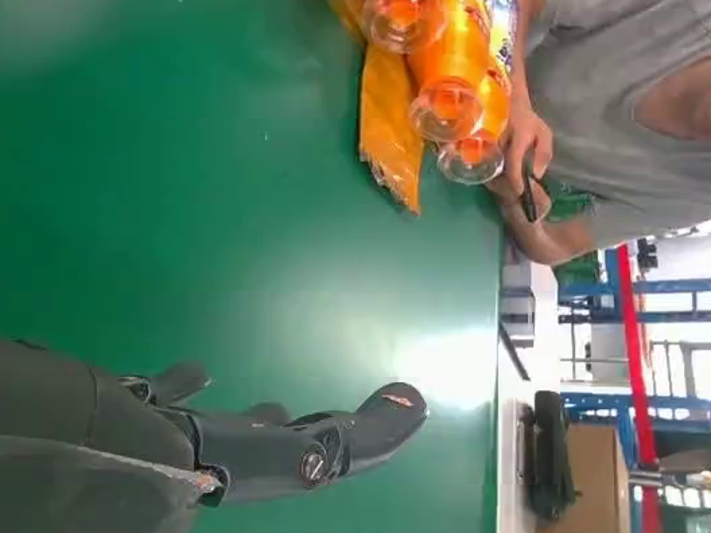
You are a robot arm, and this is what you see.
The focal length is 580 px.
<question>what is distance of point [477, 26] to the camera</question>
<answer>52.7 cm</answer>
<question>How far apart are point [628, 147] and point [477, 26] in real space, point to point?</question>
<answer>48.5 cm</answer>
<question>From this vantage point, how far off is point [11, 326]?</question>
<answer>18.1 cm</answer>
<question>Compute the depth of point [684, 78] in camera coordinates.</question>
<answer>82.9 cm</answer>
<question>Range to point [570, 78]?</question>
<answer>90.5 cm</answer>
<question>Next, the distance between point [684, 78] and point [702, 93].</question>
<answer>3.4 cm</answer>
<question>which one closer to camera, point [702, 93] or point [442, 105]?</question>
<answer>point [442, 105]</answer>
